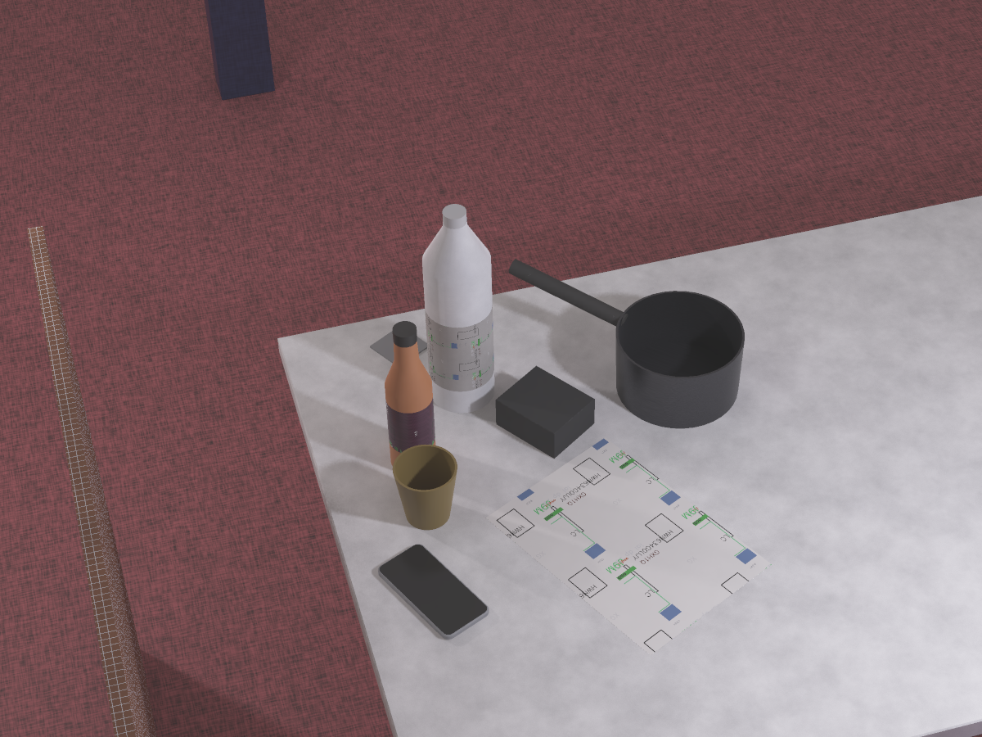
### Tell me how far into the scene the surface at (793,345) sits, measured from the camera. Measure in m. Format: JSON
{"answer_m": 2.75}

### What's the distance from my viewpoint to the pot at (665,349), in m? Format: JSON
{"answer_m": 2.74}

### From where the camera stands, is the box at (545,412) or the surface at (240,638) closer? Format: JSON
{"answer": "box at (545,412)"}

### Is the surface at (689,242) more in the foreground than the bottle at (408,394)? Format: JSON
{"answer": false}

